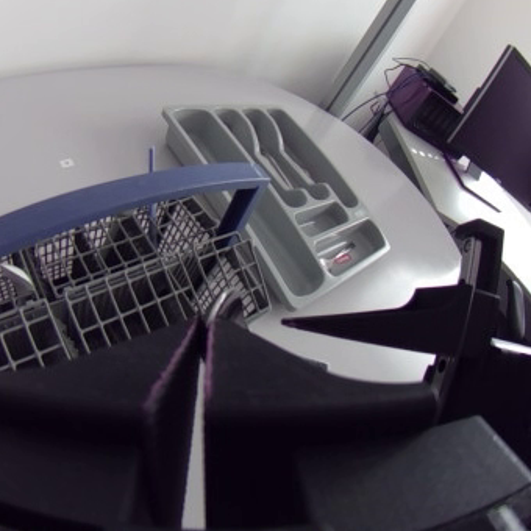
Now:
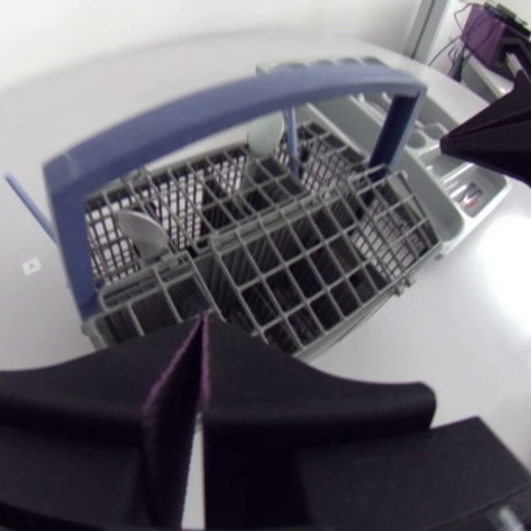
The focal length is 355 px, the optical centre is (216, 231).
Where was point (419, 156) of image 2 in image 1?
[295, 215]
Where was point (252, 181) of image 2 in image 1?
[111, 239]
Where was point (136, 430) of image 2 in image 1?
on the gripper
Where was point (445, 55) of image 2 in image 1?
[367, 107]
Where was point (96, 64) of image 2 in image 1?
[21, 78]
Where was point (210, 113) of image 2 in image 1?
[57, 220]
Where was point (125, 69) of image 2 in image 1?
[46, 89]
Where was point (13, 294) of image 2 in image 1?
out of view
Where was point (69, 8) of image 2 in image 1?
[8, 21]
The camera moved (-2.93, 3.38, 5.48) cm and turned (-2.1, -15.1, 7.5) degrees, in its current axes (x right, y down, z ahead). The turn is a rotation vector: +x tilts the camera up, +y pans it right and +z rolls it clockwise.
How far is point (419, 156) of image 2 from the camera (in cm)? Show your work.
Match in image 1: (295, 215)
Lens distortion: too large to triangulate
Depth ≈ 39.1 cm
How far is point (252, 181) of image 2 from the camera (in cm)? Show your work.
Match in image 1: (111, 239)
Lens distortion: small
With the camera's turn undone = (111, 239) rotated by (2.1, 15.1, -7.5) degrees = (208, 233)
Disparity in y = 233 - 181 = 52 px
Pixels from centre = 233 - 231 = 2 px
Depth = (focal length × move down - pixels from centre × move ahead) / disparity = (355 × 3.38 - 2 × 5.48) / 52 = (1199.9 - 10.96) / 52 = 1188.94 / 52 = 22.9 cm
